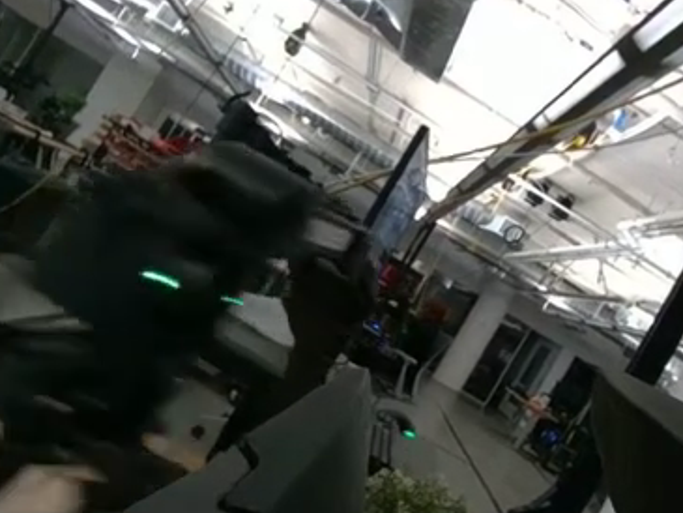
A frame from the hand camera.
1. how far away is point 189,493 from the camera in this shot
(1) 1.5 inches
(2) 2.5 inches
(2)
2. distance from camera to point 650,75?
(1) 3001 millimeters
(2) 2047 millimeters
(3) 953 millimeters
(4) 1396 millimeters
(2)
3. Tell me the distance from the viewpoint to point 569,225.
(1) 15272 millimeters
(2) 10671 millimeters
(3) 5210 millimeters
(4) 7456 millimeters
(3)
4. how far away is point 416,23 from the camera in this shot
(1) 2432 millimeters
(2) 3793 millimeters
(2)
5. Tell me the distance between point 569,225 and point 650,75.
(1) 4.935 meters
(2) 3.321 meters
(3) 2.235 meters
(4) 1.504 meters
(2)
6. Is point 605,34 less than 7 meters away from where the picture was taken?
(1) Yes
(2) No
(1)
